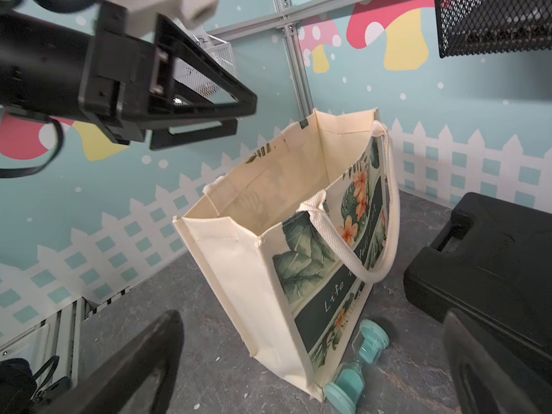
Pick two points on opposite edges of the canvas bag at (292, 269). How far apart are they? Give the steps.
Real size ≈ 27.1 cm
Edge pixels: (225, 310), (398, 207)
Size in the image = sqrt((398 - 225)^2 + (310 - 207)^2) = 201 px
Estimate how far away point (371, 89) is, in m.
0.67
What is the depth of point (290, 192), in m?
0.44
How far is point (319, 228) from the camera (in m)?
0.27
